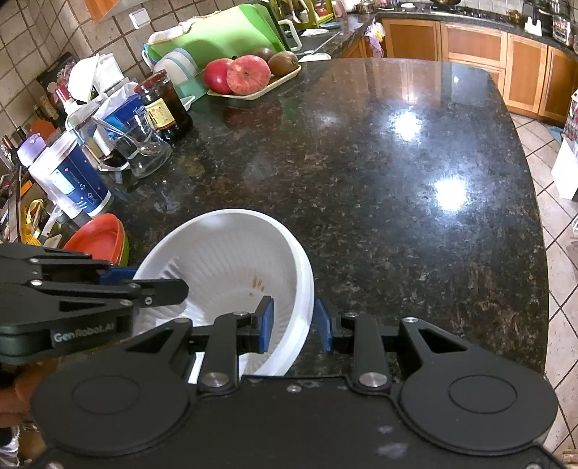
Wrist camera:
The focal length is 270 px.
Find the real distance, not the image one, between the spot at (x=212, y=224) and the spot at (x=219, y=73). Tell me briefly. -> Straight line: 43.4 cm.
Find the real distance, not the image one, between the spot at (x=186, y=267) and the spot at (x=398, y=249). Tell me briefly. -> Straight line: 16.4 cm.
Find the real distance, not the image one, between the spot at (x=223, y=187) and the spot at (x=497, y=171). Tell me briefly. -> Straight line: 31.8 cm.
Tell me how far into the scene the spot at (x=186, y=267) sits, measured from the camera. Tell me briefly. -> Around 18.2 cm.
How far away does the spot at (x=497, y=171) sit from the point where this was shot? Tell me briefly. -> 22.4 cm or so.
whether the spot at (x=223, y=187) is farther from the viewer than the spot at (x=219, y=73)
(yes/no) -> no
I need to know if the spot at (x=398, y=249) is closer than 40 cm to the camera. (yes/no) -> yes
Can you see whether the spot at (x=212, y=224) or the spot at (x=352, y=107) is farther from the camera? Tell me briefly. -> The spot at (x=352, y=107).
